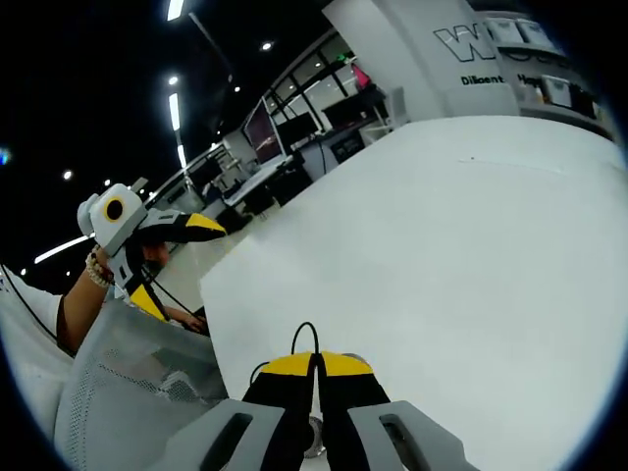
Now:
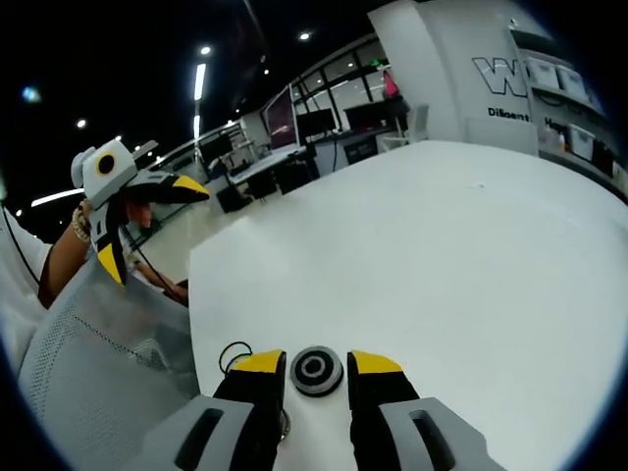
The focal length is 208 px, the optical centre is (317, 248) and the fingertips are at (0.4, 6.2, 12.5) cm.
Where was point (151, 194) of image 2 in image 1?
[165, 234]
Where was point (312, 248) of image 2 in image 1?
[320, 255]
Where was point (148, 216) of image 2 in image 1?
[166, 255]
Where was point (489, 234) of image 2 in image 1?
[488, 205]
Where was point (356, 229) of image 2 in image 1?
[359, 227]
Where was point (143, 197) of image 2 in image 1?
[158, 238]
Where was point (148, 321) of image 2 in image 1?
[172, 356]
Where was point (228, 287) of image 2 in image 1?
[245, 308]
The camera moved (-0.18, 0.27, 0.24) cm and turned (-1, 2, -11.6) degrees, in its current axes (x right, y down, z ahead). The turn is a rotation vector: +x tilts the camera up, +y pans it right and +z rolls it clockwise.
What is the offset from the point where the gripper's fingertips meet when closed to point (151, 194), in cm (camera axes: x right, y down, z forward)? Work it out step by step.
Match in image 1: (165, 234)
Lens distortion: too large to triangulate
Depth by eye ≈ 18.0 cm
Right of the camera ≈ -19.3 cm
Down from the camera ≈ -6.3 cm
From the fingertips = (right, down, depth) − fingertips = (-19.3, -6.3, 18.0) − (0.4, 6.2, 12.5) = (-19.7, -12.5, 5.5) cm
Between the fingers? no
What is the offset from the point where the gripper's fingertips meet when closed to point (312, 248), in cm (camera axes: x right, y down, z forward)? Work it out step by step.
Match in image 1: (320, 255)
Lens distortion: small
With the camera's turn undone = (320, 255) rotated by (1, -2, 11.6) degrees = (312, 251)
Disparity in y = 251 − 248 = 3 px, too small to triangulate
Depth by eye ≈ 31.2 cm
Right of the camera = (x − centre x) × depth / focal length = (312 − 317) × 31.2 / 208 = -0.8 cm
Down from the camera = (y − centre y) × depth / focal length = (248 − 248) × 31.2 / 208 = 0.0 cm
From the fingertips = (right, down, depth) − fingertips = (-0.8, 0.0, 31.2) − (0.4, 6.2, 12.5) = (-1.2, -6.2, 18.7) cm
Between the fingers? no
